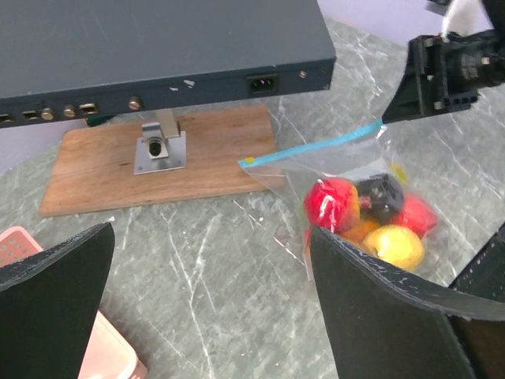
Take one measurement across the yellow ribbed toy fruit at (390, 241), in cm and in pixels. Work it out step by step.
Physical size ~ 6.8 cm
Endpoints: (371, 232), (423, 258)
Apparent size = sqrt((423 - 371)**2 + (258 - 232)**2) = 58 px
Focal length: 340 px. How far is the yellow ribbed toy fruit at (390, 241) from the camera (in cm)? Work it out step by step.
Depth = focal length * physical size / apparent size = 340 * 6.8 / 58 = 39.9 cm
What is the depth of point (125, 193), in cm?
60.9
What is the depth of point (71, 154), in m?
0.689
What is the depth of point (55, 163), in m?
0.679
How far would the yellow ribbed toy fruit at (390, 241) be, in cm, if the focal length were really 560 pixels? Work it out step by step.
Depth = focal length * physical size / apparent size = 560 * 6.8 / 58 = 65.7 cm
